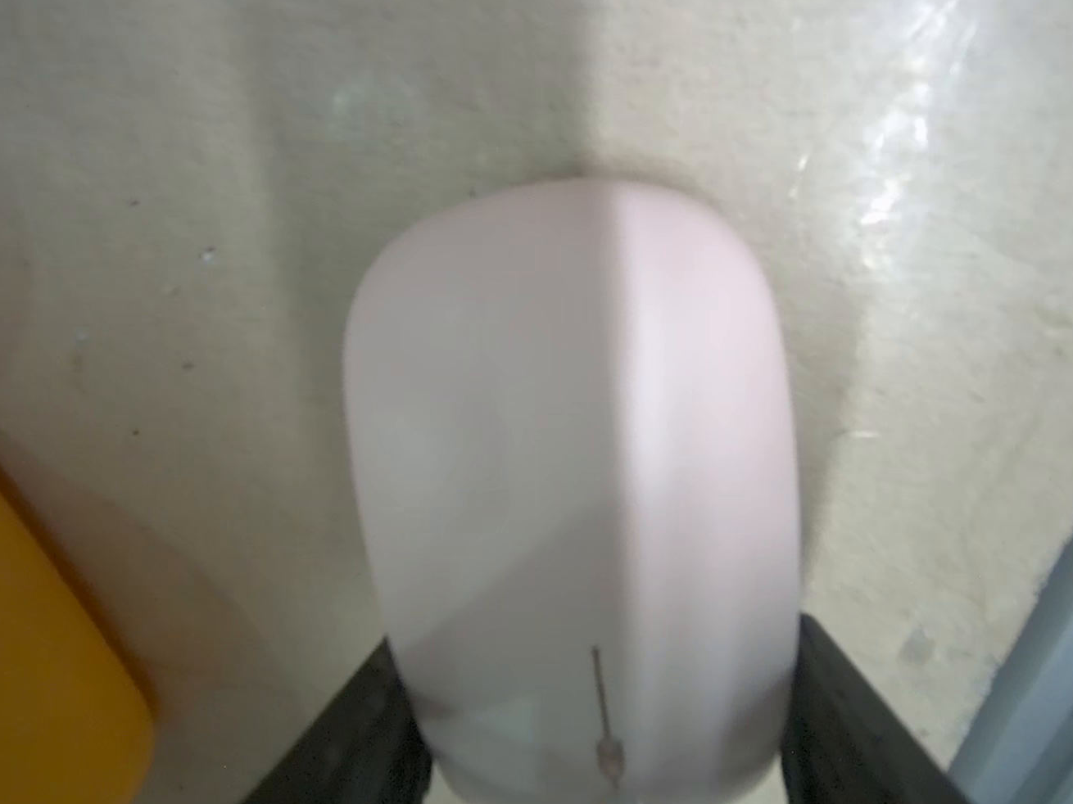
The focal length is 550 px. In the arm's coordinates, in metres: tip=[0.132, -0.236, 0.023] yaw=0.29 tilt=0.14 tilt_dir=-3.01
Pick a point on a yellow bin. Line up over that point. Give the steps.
Yellow bin: at (3, 729)
Spot straight below the gripper: (617, 640)
Error right in the picture ~ -0.121 m
Error up in the picture ~ -0.028 m
Picture right, in the arm's axes = (cos(yaw), sin(yaw)) = (cos(0.29), sin(0.29)) = (0.958, 0.286)
Picture up, in the arm's axes = (-sin(yaw), cos(yaw)) = (-0.286, 0.958)
Move = error right * picture right + error up * picture up = -0.121 * (0.958, 0.286) + (-0.028) * (-0.286, 0.958) = (-0.108, -0.061) m
New position = tip + move = (0.132, -0.236) + (-0.108, -0.061) = (0.024, -0.297) m
Length of the move = sqrt((-0.108)**2 + (-0.061)**2) = 0.124 m
Lined up already (within 0.02 m)? 0.124 >= 0.02, so no
